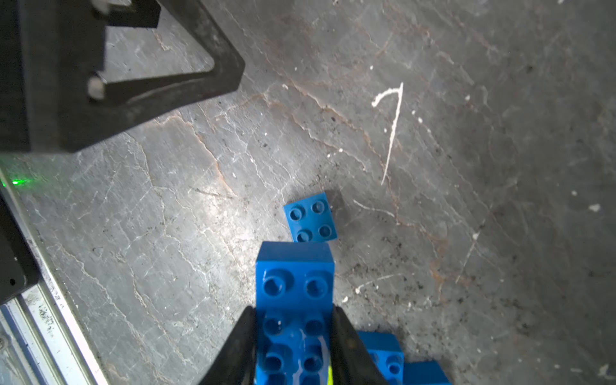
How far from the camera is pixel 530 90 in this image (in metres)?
0.15

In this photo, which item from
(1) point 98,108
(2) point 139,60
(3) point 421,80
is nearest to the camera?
(1) point 98,108

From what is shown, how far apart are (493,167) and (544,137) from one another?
36mm

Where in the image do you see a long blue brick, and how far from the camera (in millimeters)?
(294, 283), 89 millimeters

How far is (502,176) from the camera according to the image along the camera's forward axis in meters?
0.15

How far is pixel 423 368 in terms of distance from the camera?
0.16 meters

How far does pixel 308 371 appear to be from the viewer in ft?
0.29

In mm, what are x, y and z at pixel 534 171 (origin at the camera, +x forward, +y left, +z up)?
(152, -167, 14)

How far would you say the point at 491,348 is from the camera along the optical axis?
163 millimetres

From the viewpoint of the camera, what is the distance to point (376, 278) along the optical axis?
16.8 cm

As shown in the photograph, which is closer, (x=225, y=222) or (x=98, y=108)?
(x=98, y=108)

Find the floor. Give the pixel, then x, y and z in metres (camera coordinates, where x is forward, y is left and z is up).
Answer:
[466, 167], at (0.156, -0.123, 0.018)

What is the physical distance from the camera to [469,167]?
0.511ft

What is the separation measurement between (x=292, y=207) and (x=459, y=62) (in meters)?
0.15

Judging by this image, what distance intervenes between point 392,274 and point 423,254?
27 millimetres

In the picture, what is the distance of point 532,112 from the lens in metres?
0.15

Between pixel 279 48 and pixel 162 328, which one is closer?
pixel 279 48

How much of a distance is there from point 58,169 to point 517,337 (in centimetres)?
39.4

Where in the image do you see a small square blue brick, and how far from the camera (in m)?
(310, 217), 0.150 m

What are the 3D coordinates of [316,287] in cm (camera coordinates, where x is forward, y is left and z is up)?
(9.0, -0.8, -3.6)
